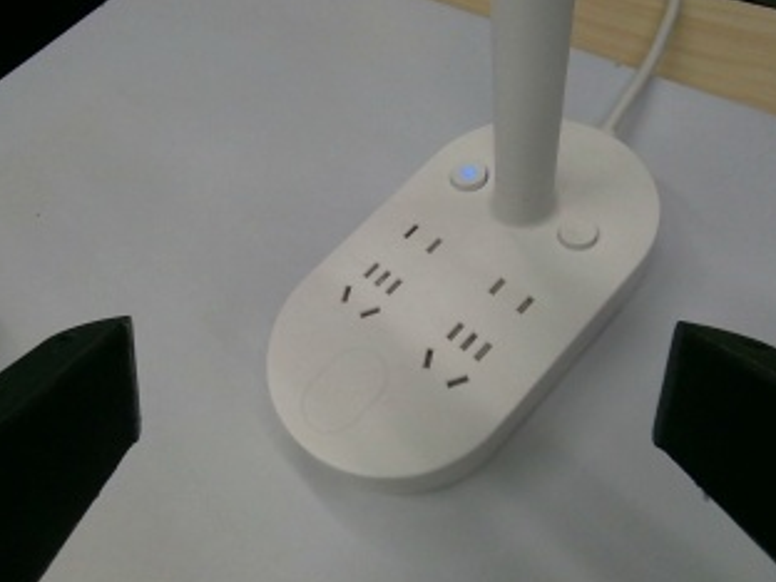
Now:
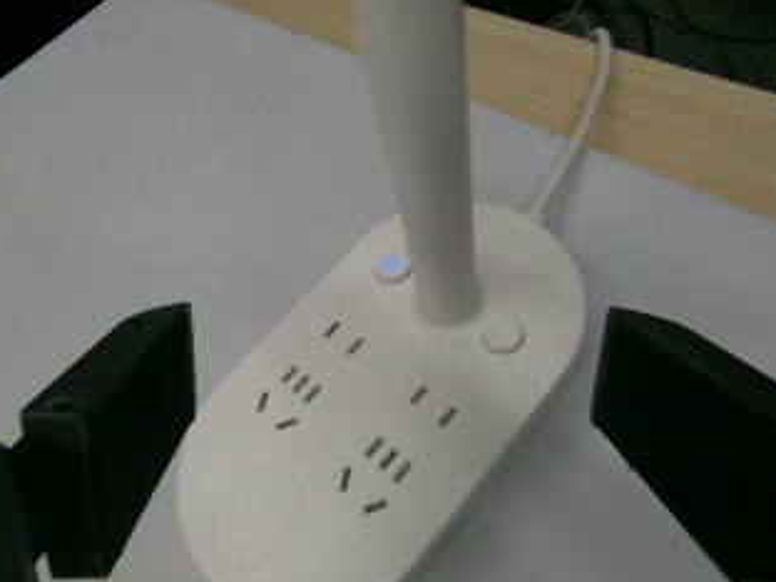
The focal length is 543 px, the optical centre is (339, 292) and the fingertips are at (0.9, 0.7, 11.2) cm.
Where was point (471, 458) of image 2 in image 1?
[549, 340]
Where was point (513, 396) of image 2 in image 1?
[589, 286]
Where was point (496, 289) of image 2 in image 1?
[571, 194]
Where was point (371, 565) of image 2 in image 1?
[453, 432]
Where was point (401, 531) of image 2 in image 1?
[482, 402]
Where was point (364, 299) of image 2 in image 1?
[442, 204]
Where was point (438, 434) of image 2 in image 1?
[517, 319]
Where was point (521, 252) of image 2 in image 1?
[595, 162]
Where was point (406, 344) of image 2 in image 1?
[484, 242]
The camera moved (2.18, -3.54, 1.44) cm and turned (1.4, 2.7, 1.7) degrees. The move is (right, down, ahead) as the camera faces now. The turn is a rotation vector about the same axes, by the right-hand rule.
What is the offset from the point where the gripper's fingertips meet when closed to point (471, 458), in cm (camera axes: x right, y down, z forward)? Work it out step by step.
Same point in image 1: (549, 340)
Lens distortion: small
Without the rotation = (549, 340) rotated by (-1.4, -2.7, -1.7) degrees = (522, 347)
Shift in y = 347 - 458 = -111 px
Pixels from centre = 347 - 292 = 55 px
Depth = (focal length × move down - pixels from centre × move ahead) / shift = (543 × (-3.54) - 55 × 1.44) / (-111) = (-1922.22 - 79.2) / (-111) = -2001.42 / (-111) = 18.0 cm
Right of the camera = (x - centre x) × depth / focal length = (471 - 339) × 18.0 / 543 = 4.4 cm
Down from the camera = (y - centre y) × depth / focal length = (458 - 292) × 18.0 / 543 = 5.5 cm
From the fingertips = (right, down, depth) - fingertips = (4.4, 5.5, 18.0) - (0.9, 0.7, 11.2) = (3.5, 4.8, 6.8) cm
Between the fingers? no
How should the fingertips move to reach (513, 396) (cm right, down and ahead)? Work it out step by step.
Same point in image 1: (589, 286)
Lens distortion: small
Without the rotation = (589, 286) rotated by (-1.4, -2.7, -1.7) degrees = (559, 292)
Shift in y = 292 - 396 = -104 px
Pixels from centre = 292 - 292 = 0 px
Depth = (focal length × move down - pixels from centre × move ahead) / shift = (543 × (-3.54) - 0 × 1.44) / (-104) = (-1922.22 - 0) / (-104) = -1922.22 / (-104) = 18.5 cm
Right of the camera = (x - centre x) × depth / focal length = (513 - 339) × 18.5 / 543 = 5.9 cm
Down from the camera = (y - centre y) × depth / focal length = (396 - 292) × 18.5 / 543 = 3.5 cm
From the fingertips = (right, down, depth) - fingertips = (5.9, 3.5, 18.5) - (0.9, 0.7, 11.2) = (5.0, 2.8, 7.3) cm
Between the fingers? no
